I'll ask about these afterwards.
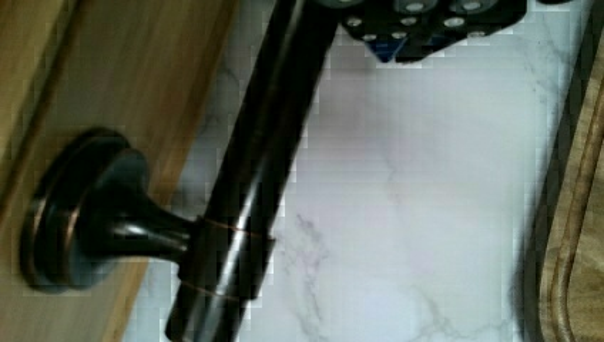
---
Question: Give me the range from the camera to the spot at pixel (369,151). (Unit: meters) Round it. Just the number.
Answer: 0.22

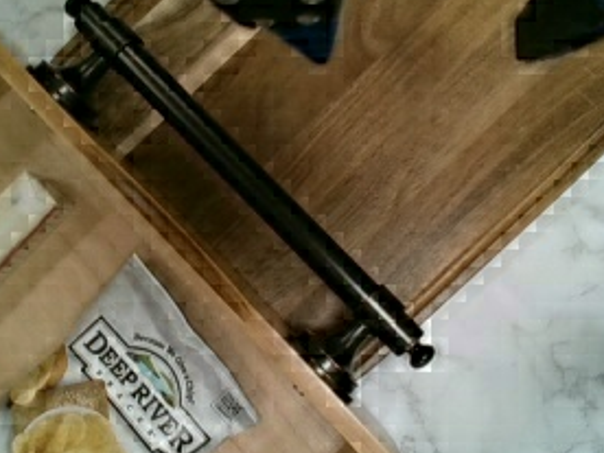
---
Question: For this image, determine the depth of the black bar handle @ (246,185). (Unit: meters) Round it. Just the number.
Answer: 0.39

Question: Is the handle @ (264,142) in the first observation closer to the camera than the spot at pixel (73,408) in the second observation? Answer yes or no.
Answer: yes

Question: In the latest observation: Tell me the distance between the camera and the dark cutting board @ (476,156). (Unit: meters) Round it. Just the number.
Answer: 0.46

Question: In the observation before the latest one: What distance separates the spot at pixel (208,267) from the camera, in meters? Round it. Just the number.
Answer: 0.12

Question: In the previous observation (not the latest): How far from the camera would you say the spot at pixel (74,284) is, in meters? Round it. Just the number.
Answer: 0.13

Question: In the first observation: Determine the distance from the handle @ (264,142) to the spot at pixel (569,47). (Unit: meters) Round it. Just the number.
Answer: 0.19

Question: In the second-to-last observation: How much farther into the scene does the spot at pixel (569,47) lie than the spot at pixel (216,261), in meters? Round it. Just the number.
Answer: 0.11

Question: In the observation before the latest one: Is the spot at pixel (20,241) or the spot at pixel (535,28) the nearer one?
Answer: spot at pixel (20,241)

